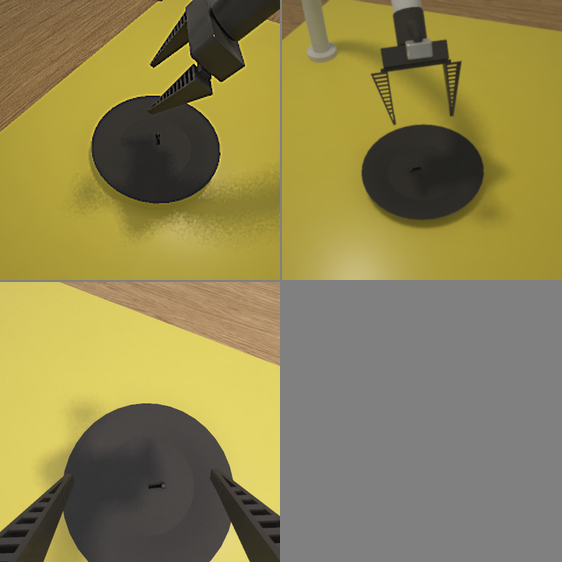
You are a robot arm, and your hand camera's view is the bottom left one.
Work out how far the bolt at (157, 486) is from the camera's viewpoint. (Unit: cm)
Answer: 27 cm
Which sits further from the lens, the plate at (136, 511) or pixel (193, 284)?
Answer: Pixel (193, 284)
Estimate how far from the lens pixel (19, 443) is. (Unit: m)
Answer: 0.31 m
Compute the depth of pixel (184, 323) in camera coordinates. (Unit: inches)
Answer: 55 in
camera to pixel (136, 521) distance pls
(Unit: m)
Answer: 0.27 m
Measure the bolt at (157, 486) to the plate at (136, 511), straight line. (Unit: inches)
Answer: 2 in
